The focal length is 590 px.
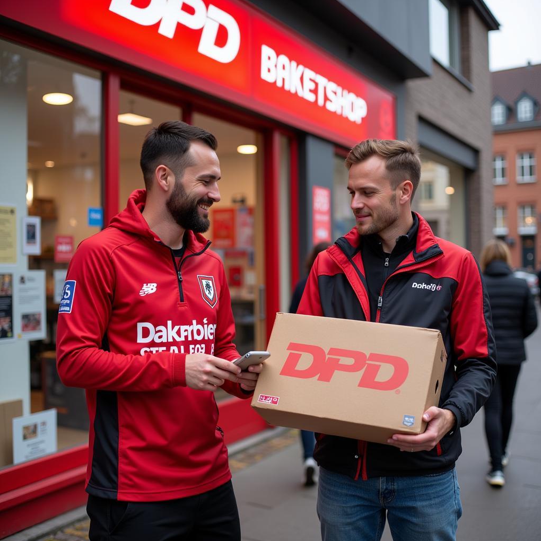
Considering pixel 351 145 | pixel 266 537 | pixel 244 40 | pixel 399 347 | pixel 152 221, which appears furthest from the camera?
pixel 351 145

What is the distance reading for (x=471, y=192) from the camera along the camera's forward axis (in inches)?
535

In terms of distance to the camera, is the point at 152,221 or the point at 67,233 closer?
the point at 152,221

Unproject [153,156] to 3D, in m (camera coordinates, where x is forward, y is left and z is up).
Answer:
(2.21, 0.44, 0.43)

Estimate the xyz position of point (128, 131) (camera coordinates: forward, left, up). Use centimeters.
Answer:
(497, 120, 117)

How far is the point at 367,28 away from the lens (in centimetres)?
739

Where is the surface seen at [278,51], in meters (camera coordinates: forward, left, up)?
(6.23, -0.08, 2.32)

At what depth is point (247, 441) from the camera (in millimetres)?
5903

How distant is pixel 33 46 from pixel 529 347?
1242cm

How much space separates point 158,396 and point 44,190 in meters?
2.84

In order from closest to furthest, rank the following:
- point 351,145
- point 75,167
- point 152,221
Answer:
point 152,221
point 75,167
point 351,145

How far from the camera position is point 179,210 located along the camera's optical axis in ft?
7.15

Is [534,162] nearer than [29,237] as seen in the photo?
No

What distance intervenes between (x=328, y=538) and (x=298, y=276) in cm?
494

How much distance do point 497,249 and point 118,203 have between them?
3.26m

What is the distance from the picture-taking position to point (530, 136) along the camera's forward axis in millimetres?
42515

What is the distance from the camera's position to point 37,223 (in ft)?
14.0

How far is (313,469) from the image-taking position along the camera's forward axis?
4.73 meters

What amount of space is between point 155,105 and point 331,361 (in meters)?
3.89

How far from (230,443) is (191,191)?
4.09 meters

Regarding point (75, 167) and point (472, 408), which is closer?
point (472, 408)

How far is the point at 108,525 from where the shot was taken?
1942 mm

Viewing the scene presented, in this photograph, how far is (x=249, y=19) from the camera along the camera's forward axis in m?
5.75
